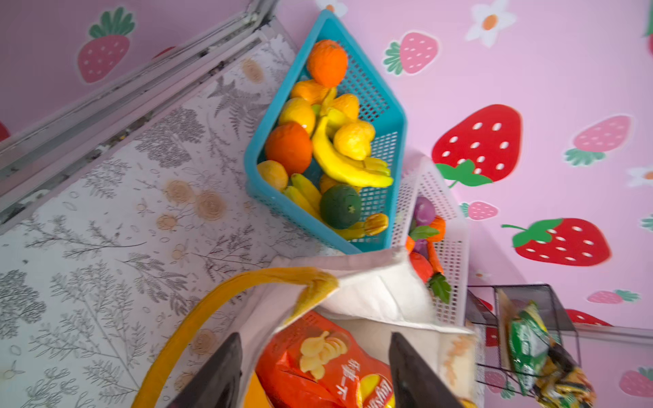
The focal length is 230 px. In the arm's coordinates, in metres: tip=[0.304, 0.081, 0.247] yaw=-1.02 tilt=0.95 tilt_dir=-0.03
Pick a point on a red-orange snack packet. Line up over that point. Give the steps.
Red-orange snack packet: pixel (316, 370)
Going straight down, the gripper lands at: (191, 306)
Gap right in the image: about 0.094 m
Gap up in the image: about -0.052 m
Image right, in the arm's axes = (cos(yaw), sin(yaw)) = (cos(-1.02), sin(-1.02)) = (0.523, -0.852)
Image up, in the arm's axes = (-sin(yaw), cos(yaw)) = (0.852, 0.523)
Move = gap right * image right + gap up * image up = 0.094 * (0.523, -0.852) + (-0.052) * (0.852, 0.523) = (0.005, -0.107) m
New position = tip + move = (0.304, 0.081) + (0.005, -0.107) = (0.309, -0.026) m
Length of the move = sqrt(0.005^2 + (-0.107)^2) = 0.107 m
Lined up to begin with (within 0.02 m)? 0.107 >= 0.02, so no
